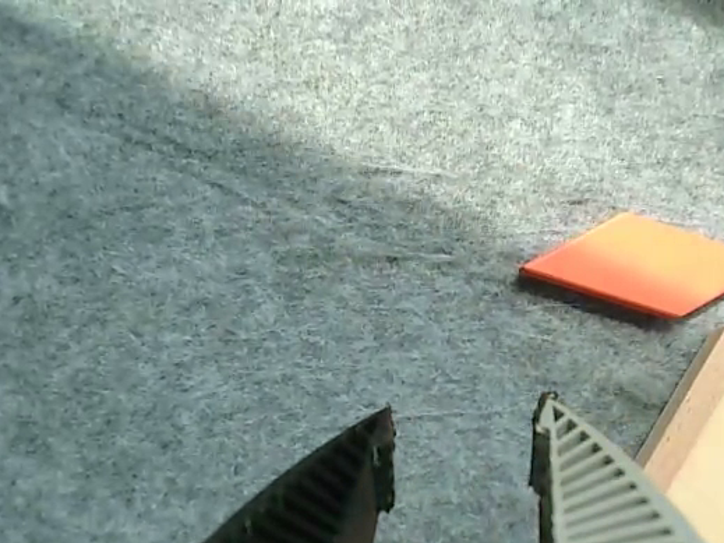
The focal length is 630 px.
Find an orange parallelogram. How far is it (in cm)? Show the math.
Pixel: (646, 264)
Edges: (633, 308), (660, 222)
Apparent size = √((660 - 633)² + (308 - 222)²) = 90 px
Actual size ≈ 2.6 cm
Depth = focal length · actual size / apparent size = 630 · 2.6 / 90 = 18.2 cm
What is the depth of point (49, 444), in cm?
17.7
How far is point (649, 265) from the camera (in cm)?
18.2
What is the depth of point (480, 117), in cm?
19.0
